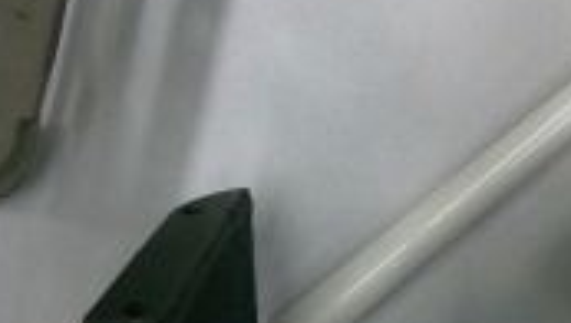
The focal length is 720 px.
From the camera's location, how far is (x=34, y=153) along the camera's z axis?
0.386 feet

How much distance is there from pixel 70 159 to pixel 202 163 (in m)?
0.021

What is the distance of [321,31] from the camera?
0.367ft

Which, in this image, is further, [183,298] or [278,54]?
[278,54]

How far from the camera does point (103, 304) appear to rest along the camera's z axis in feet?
0.228

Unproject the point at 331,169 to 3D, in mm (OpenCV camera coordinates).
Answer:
(7, 1, 111)

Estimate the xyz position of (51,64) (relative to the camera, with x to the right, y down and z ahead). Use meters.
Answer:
(-0.035, -0.015, 0.116)

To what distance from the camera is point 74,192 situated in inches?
4.64

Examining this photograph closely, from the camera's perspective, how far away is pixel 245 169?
0.371 ft

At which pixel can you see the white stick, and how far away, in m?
[519,140], 0.106 m

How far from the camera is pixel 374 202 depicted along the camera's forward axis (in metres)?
0.109

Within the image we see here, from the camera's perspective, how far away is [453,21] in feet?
0.355

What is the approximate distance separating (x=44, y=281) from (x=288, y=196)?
0.041m

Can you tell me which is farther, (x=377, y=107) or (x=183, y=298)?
(x=377, y=107)

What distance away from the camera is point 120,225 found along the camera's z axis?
11.6 cm

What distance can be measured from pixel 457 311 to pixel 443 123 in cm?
2.9
